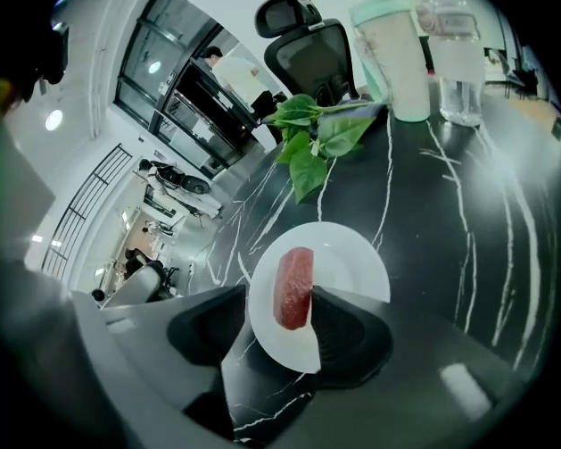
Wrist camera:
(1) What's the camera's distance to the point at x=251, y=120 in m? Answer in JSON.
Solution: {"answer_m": 2.63}
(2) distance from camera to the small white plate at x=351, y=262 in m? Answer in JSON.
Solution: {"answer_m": 0.12}
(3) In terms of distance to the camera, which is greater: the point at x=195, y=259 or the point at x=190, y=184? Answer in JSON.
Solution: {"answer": "point at x=195, y=259"}
